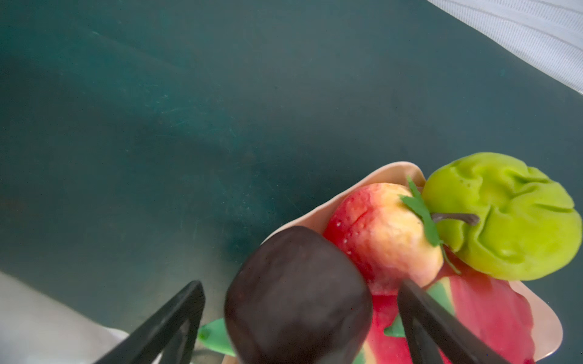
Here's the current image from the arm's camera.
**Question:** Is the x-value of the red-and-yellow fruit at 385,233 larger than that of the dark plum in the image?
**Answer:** yes

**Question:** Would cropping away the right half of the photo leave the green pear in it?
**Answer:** no

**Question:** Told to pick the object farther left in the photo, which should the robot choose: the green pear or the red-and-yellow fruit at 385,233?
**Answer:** the red-and-yellow fruit

